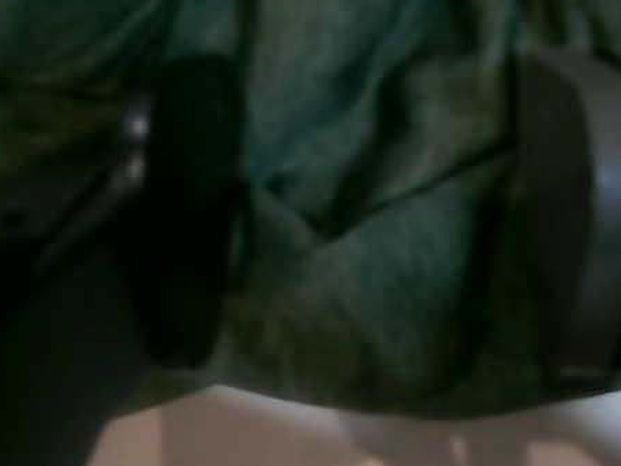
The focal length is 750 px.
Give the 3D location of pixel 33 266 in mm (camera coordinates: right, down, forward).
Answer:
(-26, 3, 75)

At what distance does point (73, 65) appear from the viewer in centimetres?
12.0

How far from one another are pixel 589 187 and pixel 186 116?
0.05m

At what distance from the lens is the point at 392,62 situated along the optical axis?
11.2 cm

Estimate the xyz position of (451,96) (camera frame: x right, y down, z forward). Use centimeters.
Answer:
(2.1, -2.0, 10.6)

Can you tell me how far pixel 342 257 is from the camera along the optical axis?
10.9 cm

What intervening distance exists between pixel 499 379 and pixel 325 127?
0.04 meters

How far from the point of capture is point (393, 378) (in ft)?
0.37

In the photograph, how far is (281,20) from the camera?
108 mm

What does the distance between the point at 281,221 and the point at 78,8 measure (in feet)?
0.15

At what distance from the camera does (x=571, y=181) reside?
0.267 ft

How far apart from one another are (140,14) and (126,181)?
1.66 inches

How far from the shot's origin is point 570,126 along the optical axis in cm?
8.2

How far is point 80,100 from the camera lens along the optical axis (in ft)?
0.41

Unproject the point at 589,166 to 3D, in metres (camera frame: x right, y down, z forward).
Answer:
(0.030, -0.007, 0.077)

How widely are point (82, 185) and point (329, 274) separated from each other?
0.127 ft

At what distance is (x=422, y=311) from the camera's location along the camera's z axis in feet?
0.36
